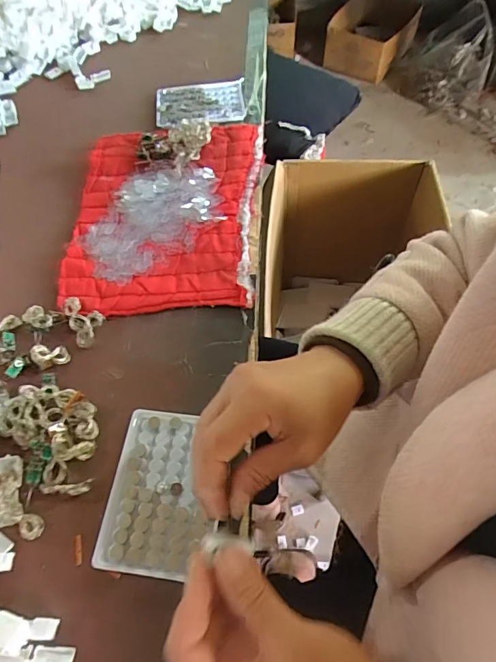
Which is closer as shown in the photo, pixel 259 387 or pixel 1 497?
pixel 259 387

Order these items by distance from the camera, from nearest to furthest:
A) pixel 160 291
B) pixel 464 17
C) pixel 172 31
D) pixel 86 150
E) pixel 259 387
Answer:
pixel 259 387 < pixel 160 291 < pixel 86 150 < pixel 172 31 < pixel 464 17

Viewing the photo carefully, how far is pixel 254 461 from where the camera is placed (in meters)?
0.262

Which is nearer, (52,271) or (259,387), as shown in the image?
(259,387)

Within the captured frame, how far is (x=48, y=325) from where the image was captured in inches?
17.58

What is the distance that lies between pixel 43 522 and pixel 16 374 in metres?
0.147

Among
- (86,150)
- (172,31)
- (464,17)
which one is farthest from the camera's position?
(464,17)

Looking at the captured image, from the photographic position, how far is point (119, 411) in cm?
40.6

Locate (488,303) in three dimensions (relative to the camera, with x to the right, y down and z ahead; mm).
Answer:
(133, -15, 237)

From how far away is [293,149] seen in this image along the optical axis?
93.2cm

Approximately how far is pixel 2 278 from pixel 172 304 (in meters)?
0.214

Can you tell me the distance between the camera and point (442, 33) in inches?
70.49

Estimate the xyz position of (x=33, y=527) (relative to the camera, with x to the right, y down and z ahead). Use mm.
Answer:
(-176, 161, 352)

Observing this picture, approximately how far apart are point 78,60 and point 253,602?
2.738ft

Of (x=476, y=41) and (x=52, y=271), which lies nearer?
(x=52, y=271)

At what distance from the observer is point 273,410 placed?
24.5 cm

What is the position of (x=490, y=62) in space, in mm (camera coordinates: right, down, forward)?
(979, -1081, 1730)

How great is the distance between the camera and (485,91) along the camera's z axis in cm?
176.3

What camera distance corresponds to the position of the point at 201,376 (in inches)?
16.58

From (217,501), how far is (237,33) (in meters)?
0.891

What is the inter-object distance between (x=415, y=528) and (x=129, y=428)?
258 mm

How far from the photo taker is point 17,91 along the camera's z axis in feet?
2.298

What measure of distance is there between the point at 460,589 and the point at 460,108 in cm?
203.1
